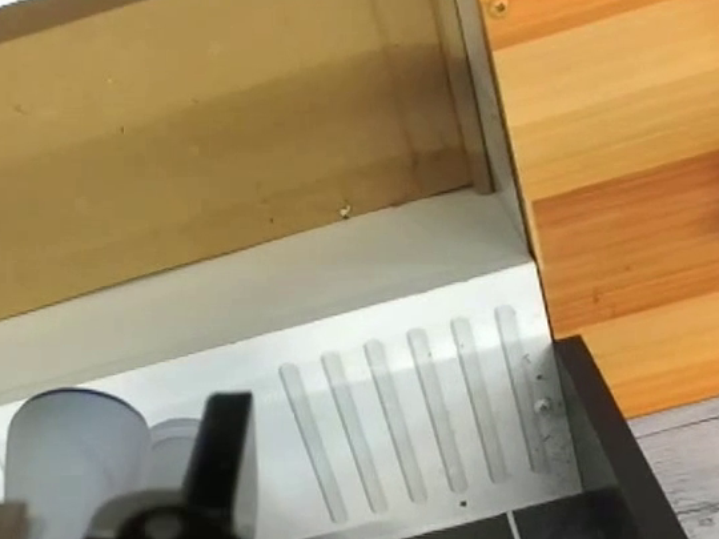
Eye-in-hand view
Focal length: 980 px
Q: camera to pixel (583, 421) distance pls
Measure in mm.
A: It's 365 mm away.
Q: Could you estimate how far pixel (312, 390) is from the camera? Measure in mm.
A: Its depth is about 407 mm.
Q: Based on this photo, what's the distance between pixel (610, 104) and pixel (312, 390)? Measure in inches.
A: Around 6.5 in, point to point.
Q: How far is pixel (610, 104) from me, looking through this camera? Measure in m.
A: About 0.361 m from the camera.
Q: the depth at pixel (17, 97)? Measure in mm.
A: 442 mm from the camera.
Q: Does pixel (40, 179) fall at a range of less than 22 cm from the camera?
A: no
